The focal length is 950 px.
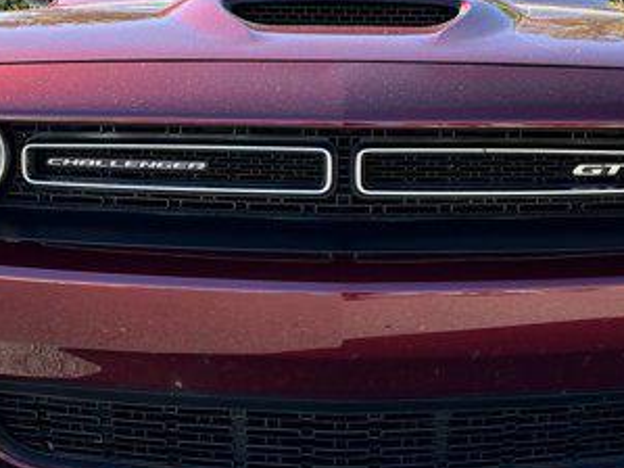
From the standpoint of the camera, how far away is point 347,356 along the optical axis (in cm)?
141

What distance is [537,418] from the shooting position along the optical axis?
1.55 m

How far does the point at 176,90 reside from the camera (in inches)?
56.4

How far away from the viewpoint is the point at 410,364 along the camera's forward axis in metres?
1.42

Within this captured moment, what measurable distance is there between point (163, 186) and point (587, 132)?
2.21 feet

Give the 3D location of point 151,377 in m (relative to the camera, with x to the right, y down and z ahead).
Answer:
(-0.24, 0.22, 1.47)

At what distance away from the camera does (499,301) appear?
4.60 ft

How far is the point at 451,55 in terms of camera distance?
147cm

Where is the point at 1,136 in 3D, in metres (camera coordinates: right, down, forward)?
(-0.50, -0.16, 1.52)

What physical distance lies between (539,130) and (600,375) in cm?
39

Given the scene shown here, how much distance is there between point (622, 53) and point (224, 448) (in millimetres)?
926

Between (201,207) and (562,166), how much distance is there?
0.58m

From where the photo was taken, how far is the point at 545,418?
1551 mm

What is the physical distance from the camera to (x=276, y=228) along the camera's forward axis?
149 centimetres

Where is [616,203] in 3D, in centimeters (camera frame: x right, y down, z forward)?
(50, -5, 154)

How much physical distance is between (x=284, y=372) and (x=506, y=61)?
0.59 m

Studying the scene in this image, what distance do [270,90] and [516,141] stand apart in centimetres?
39

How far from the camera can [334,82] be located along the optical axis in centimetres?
141
